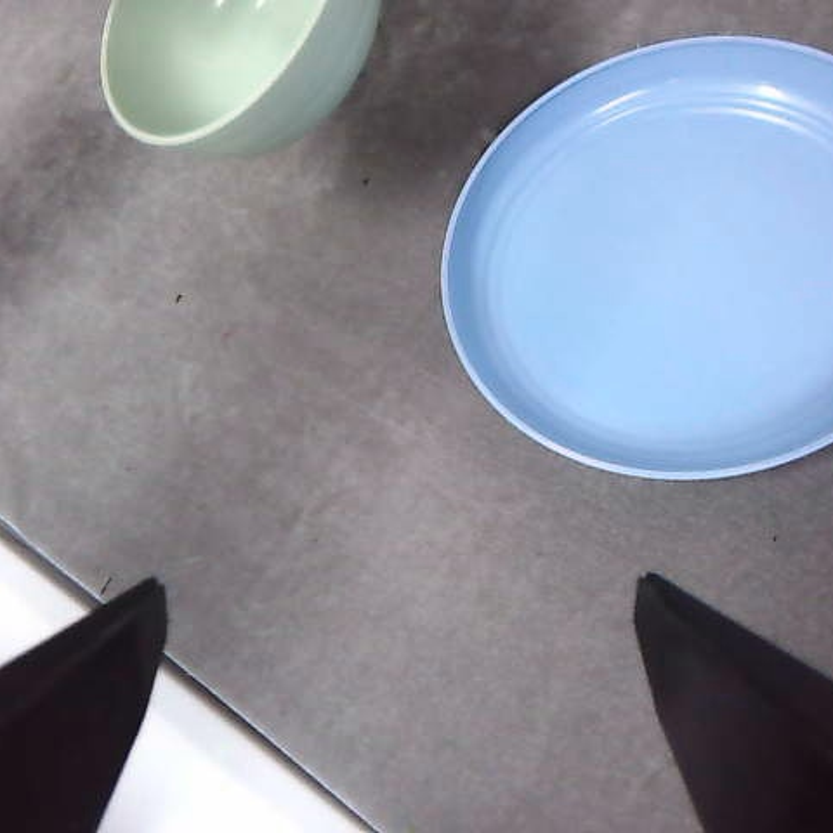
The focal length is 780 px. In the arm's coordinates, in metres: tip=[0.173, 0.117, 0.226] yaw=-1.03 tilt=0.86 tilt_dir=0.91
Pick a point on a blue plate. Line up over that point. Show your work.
Blue plate: pixel (700, 252)
Spot straight below the gripper: (604, 697)
Offset right in the picture ≈ 0.060 m
Offset up in the picture ≈ 0.179 m
Picture right, in the arm's axes = (cos(yaw), sin(yaw)) = (cos(-1.03), sin(-1.03)) = (0.515, -0.857)
Picture up, in the arm's axes = (-sin(yaw), cos(yaw)) = (0.857, 0.515)
Move = offset right * picture right + offset up * picture up = 0.060 * (0.515, -0.857) + 0.179 * (0.857, 0.515) = (0.184, 0.041) m
Target = tip + move = (0.173, 0.117) + (0.184, 0.041) = (0.357, 0.158) m
Length of the move = sqrt(0.184^2 + 0.041^2) = 0.189 m
Lined up to begin with (within 0.02 m)? 0.189 >= 0.02, so no
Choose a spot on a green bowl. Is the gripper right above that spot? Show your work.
Green bowl: pixel (235, 72)
Spot straight below the gripper: (604, 697)
Offset right in the picture ≈ -0.137 m
Offset up in the picture ≈ 0.284 m
Picture right, in the arm's axes = (cos(yaw), sin(yaw)) = (cos(-1.03), sin(-1.03)) = (0.515, -0.857)
Picture up, in the arm's axes = (-sin(yaw), cos(yaw)) = (0.857, 0.515)
Move = offset right * picture right + offset up * picture up = -0.137 * (0.515, -0.857) + 0.284 * (0.857, 0.515) = (0.173, 0.264) m
Target = tip + move = (0.173, 0.117) + (0.173, 0.264) = (0.346, 0.381) m
Length of the move = sqrt(0.173^2 + 0.264^2) = 0.316 m
Lined up (within 0.02 m)? 0.316 >= 0.02, so no
